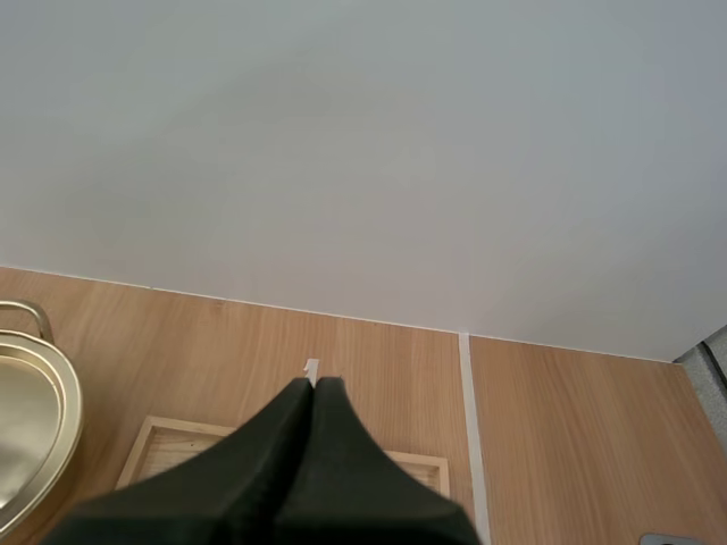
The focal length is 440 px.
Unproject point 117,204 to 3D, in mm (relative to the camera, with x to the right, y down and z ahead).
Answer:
(-218, -63, 384)

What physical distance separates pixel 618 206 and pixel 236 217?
1.029ft

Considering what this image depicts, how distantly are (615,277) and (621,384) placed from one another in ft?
0.495

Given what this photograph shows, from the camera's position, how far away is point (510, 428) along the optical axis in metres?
0.433

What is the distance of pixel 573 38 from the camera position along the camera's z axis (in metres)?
0.250

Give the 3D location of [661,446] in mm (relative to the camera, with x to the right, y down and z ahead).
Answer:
(301, 173, 444)

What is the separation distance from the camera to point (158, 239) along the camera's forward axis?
0.415 metres

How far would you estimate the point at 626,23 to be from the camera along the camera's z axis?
242mm

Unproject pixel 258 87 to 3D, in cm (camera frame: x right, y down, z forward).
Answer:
(-7.1, -12.5, 28.8)

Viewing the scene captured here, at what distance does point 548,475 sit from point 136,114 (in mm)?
459

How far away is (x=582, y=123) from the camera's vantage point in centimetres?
29.1

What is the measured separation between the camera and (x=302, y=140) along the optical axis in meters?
0.318

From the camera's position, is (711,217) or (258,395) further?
(258,395)

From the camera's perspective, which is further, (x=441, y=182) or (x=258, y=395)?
(x=258, y=395)

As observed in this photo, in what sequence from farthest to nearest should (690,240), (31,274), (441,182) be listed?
(31,274) > (690,240) > (441,182)

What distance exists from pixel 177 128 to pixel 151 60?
4.9 centimetres

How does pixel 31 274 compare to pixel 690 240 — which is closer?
pixel 690 240

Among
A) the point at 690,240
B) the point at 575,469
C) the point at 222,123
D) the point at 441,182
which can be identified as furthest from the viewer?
the point at 575,469

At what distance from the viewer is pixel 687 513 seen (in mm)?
403

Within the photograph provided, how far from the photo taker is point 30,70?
11.47 inches

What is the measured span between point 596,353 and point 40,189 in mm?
590

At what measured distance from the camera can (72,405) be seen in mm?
314

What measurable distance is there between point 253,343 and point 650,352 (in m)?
0.447
